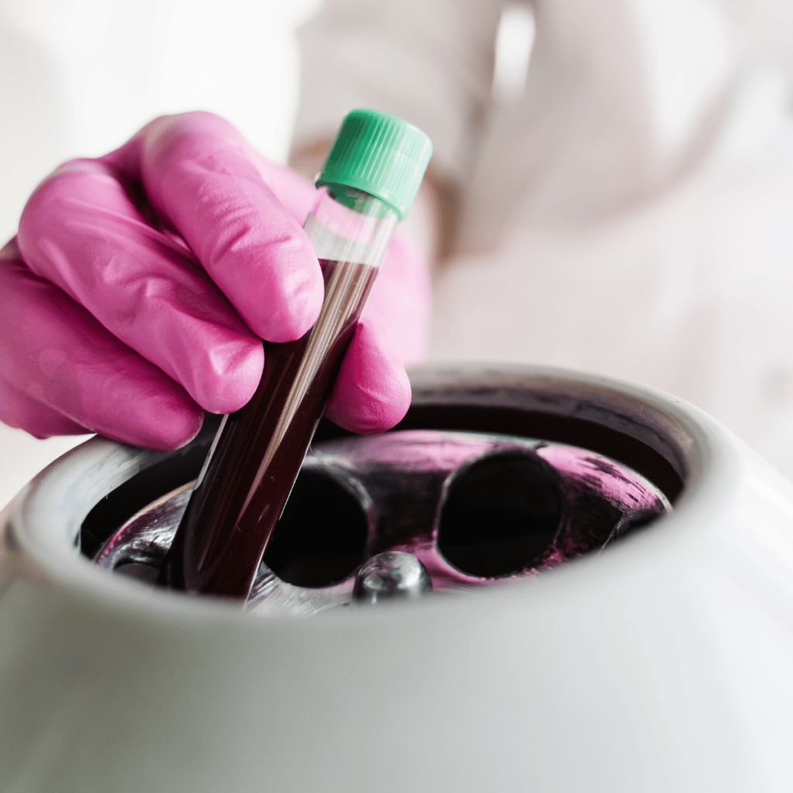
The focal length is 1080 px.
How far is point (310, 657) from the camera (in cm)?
13.3
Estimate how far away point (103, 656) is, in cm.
13.9
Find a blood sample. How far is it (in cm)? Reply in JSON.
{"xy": [303, 363], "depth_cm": 19.6}
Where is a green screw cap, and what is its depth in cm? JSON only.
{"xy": [378, 158], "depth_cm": 19.2}
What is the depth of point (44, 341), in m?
0.228
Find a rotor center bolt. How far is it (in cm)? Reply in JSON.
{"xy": [392, 578], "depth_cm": 18.5}
